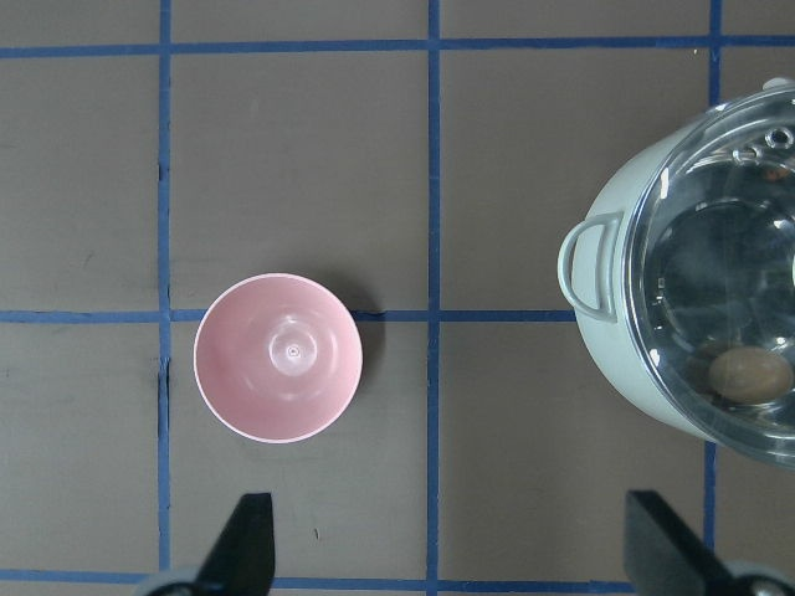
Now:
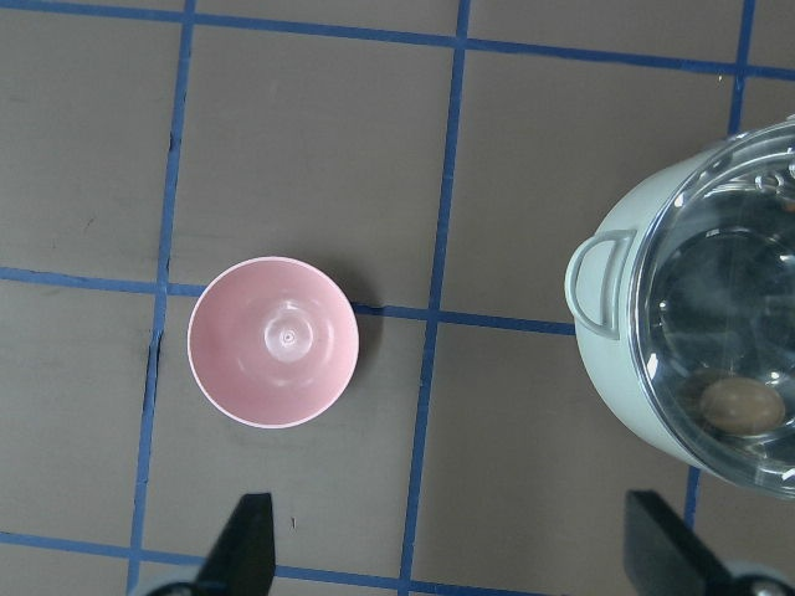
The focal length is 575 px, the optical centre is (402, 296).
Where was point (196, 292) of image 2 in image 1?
[198, 316]
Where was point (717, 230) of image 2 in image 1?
[705, 203]
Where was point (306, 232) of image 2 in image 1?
[300, 246]
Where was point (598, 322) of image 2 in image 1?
[594, 306]
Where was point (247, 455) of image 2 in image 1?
[265, 471]
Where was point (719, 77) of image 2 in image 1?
[694, 51]
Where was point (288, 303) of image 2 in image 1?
[289, 318]
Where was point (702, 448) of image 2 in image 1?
[712, 422]
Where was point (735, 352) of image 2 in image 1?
[738, 322]
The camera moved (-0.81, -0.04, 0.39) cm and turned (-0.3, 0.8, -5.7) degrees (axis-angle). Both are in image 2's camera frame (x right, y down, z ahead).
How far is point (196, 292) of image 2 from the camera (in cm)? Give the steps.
Match in image 1: (198, 316)
Lens distortion: small
Corrected for the turn = (198, 316) rotated by (0.3, -0.8, 5.7) degrees = (188, 292)
Shift in x = 188 - 196 = -8 px, too small to triangulate
Depth ≈ 50.7 cm
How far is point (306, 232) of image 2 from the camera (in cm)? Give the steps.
Match in image 1: (300, 246)
Lens distortion: small
Corrected for the turn = (300, 246) rotated by (0.3, -0.8, 5.7) degrees = (297, 233)
Shift in x = 297 - 306 = -9 px, too small to triangulate
Depth ≈ 50.4 cm
